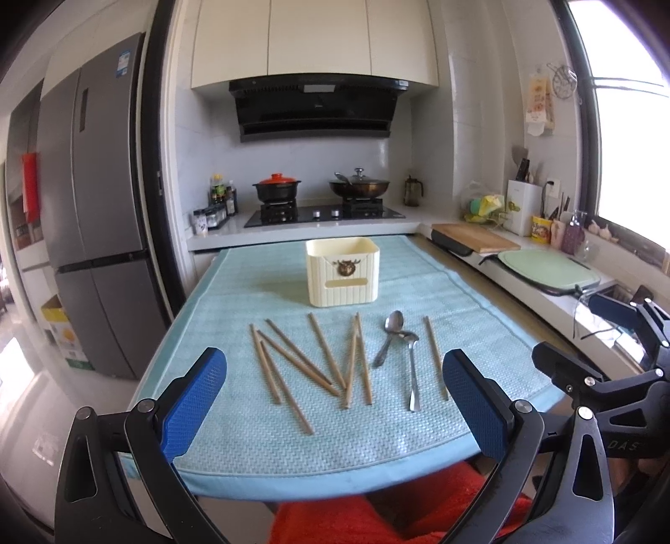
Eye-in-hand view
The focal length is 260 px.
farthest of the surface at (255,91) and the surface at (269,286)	the surface at (255,91)
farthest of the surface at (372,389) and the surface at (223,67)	the surface at (223,67)
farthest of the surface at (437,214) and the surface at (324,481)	the surface at (437,214)
